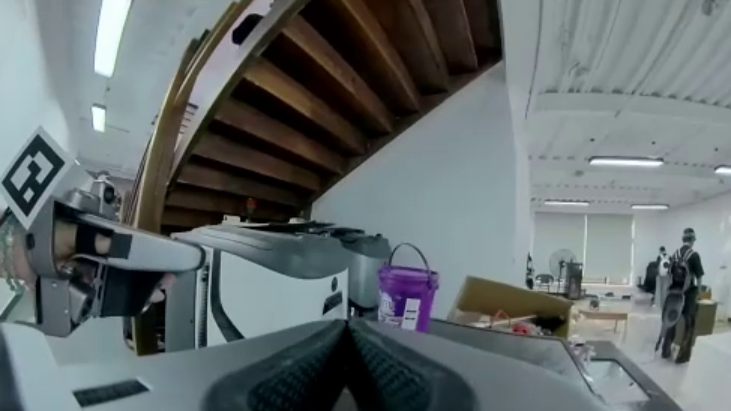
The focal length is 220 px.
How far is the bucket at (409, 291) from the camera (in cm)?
57.7
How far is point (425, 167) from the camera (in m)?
1.661
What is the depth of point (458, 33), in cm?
114.5
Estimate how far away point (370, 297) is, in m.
1.272
